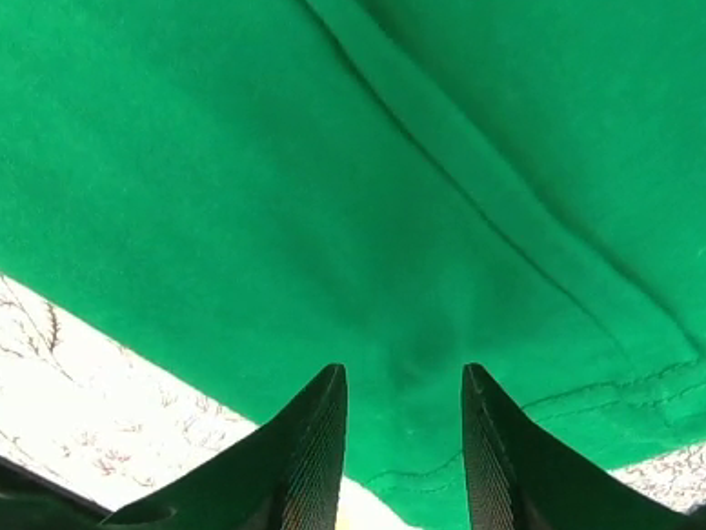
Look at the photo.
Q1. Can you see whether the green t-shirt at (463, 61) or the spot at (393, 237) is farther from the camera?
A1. the spot at (393, 237)

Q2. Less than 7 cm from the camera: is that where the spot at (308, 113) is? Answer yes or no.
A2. no

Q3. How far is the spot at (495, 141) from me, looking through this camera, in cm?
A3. ~11.8 cm

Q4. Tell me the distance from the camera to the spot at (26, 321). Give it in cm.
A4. ~19.0 cm

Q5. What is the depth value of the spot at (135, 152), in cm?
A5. ~13.3 cm

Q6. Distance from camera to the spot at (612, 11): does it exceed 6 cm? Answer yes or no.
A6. yes

